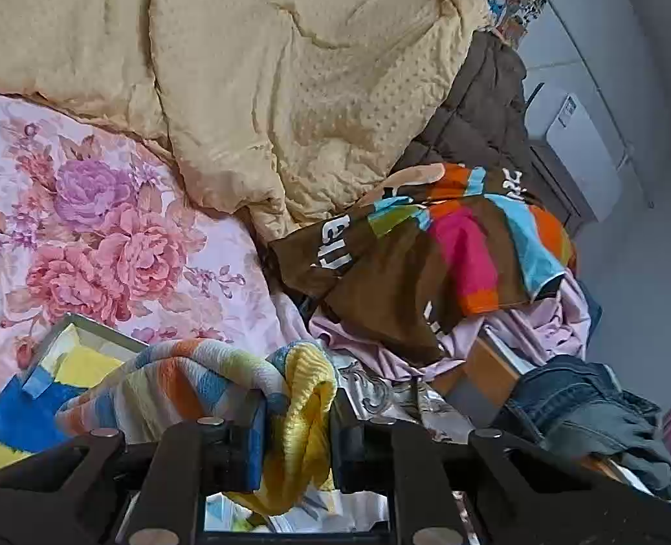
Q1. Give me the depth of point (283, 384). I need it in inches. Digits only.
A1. 5.5

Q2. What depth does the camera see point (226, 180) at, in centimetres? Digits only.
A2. 71.8

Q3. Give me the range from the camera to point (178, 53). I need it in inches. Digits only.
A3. 30.1

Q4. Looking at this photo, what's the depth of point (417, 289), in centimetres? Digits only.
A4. 71.1

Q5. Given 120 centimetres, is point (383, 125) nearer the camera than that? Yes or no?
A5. yes

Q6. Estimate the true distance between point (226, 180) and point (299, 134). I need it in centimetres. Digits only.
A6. 26.3

